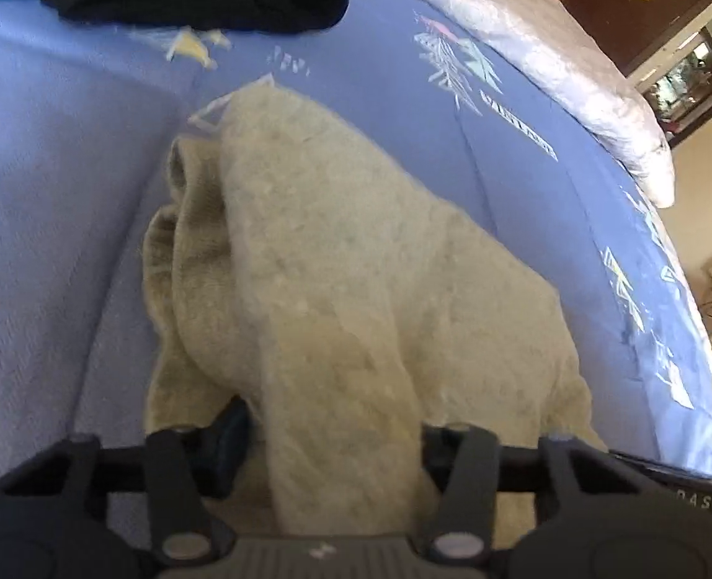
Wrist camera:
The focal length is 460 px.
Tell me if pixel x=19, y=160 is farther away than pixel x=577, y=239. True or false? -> false
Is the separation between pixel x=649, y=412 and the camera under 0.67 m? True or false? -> true
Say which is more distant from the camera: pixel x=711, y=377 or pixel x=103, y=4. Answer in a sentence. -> I think pixel x=711, y=377.
